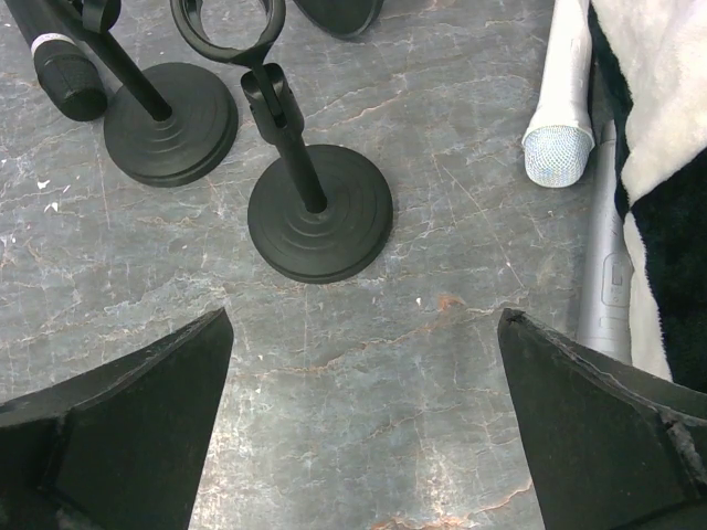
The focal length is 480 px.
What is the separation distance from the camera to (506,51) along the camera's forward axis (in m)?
0.401

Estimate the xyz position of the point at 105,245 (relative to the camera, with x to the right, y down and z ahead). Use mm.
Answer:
(-199, -16, 390)

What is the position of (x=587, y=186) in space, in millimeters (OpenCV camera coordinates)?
(182, -61, 363)

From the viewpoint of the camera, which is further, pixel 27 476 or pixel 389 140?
pixel 389 140

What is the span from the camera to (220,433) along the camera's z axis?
1.120 feet

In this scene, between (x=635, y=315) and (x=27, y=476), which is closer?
(x=27, y=476)

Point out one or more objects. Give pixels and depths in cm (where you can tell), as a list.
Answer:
- silver-grey microphone (607,265): 31.6 cm
- ring clip (317,210)
- white microphone (562,99): 34.0 cm

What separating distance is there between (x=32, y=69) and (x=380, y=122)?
327 millimetres

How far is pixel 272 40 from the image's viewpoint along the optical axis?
187mm

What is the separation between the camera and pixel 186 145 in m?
0.388

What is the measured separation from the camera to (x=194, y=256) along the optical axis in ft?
1.245

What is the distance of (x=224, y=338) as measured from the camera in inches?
5.74

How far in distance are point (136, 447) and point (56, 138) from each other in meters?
0.422

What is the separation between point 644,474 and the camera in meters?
0.071

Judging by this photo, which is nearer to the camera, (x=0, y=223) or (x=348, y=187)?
(x=348, y=187)

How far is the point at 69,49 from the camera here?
0.399 m

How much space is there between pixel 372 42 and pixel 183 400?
1.256 ft

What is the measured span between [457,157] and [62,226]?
0.328 m
